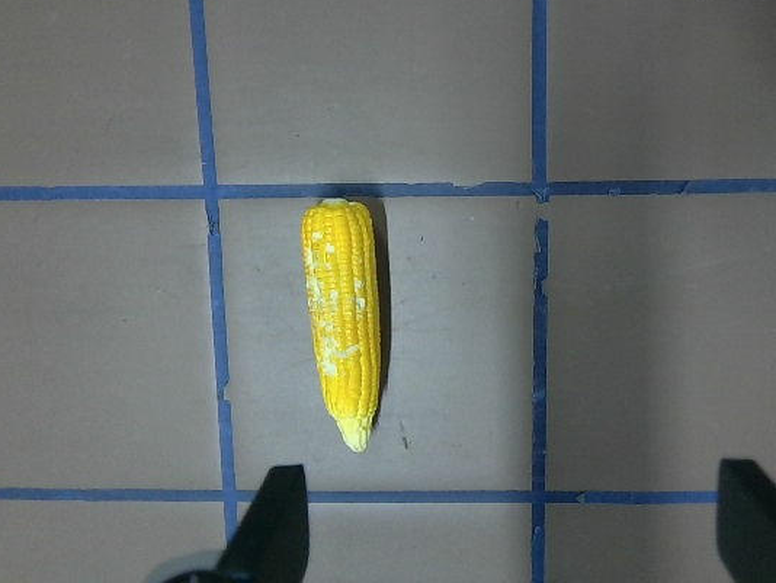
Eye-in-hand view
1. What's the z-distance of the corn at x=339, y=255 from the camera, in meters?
0.44 m
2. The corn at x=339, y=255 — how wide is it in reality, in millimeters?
44 mm
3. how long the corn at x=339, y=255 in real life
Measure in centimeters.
18 cm
